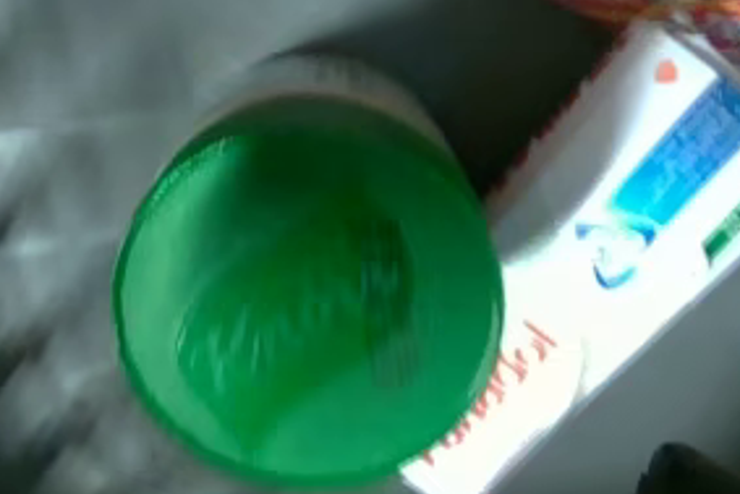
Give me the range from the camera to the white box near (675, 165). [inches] around 7 inches
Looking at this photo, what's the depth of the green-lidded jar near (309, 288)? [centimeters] around 13 centimeters
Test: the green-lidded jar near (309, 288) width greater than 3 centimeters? yes
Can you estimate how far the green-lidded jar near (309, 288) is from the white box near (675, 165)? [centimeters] around 10 centimeters
